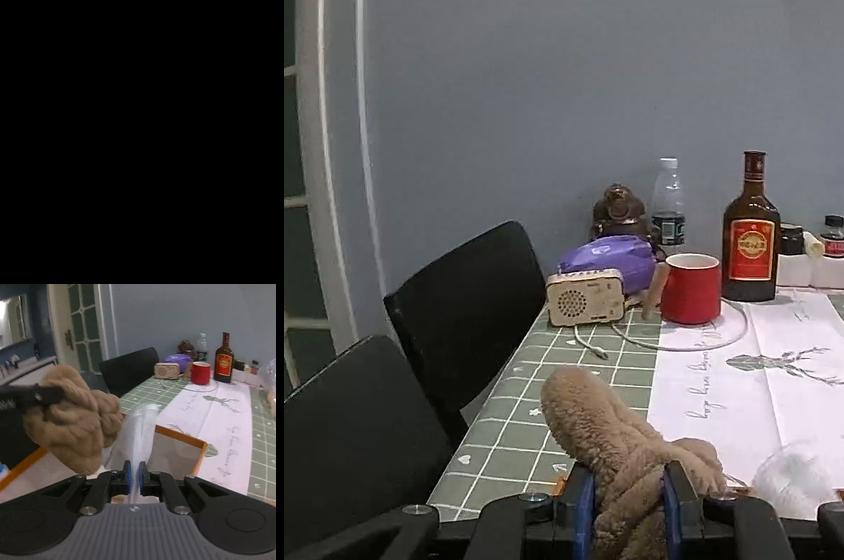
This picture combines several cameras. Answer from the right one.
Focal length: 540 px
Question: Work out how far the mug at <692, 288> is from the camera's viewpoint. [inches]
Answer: 30 in

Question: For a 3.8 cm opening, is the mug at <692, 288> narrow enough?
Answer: No

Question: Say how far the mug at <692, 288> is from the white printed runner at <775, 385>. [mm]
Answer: 205 mm

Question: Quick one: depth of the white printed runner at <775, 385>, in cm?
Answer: 63 cm

